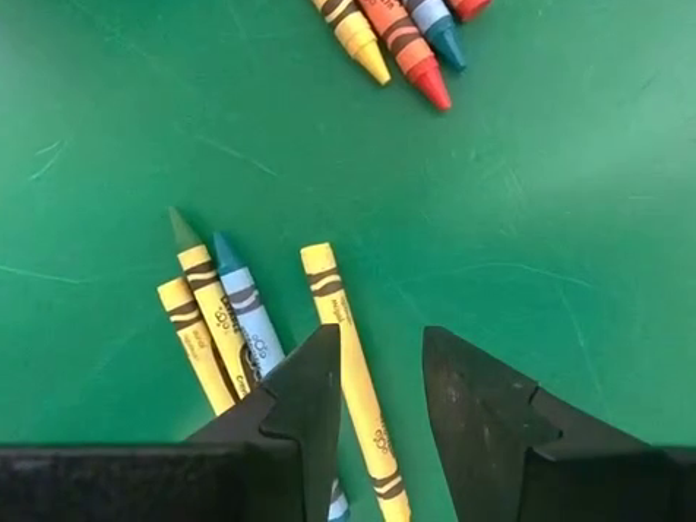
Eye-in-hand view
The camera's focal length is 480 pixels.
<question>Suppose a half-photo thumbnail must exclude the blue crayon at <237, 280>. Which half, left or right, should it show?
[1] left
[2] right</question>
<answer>2</answer>
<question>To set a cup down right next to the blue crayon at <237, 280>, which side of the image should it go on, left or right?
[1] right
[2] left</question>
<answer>2</answer>
